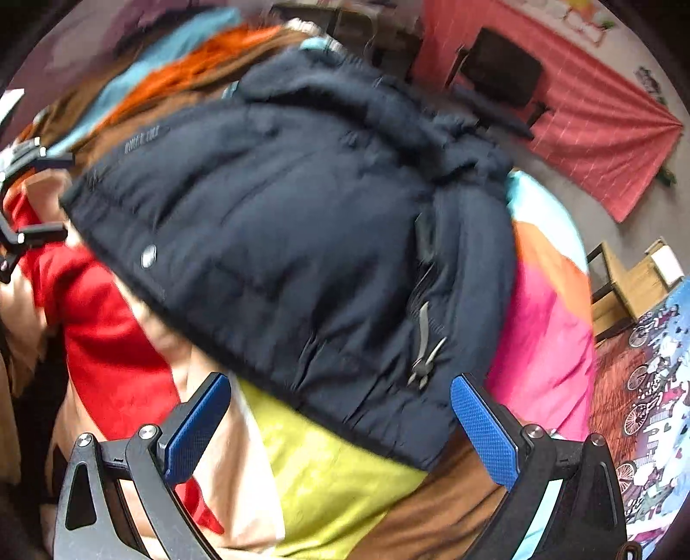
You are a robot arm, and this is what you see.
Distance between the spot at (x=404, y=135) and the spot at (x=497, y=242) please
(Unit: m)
0.163 metres
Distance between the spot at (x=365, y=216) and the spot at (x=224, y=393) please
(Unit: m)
0.146 metres
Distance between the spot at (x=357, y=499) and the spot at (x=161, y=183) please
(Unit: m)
0.278 metres
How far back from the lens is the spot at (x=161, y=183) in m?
0.163 metres
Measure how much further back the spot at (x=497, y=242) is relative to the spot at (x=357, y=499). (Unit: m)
0.065 metres
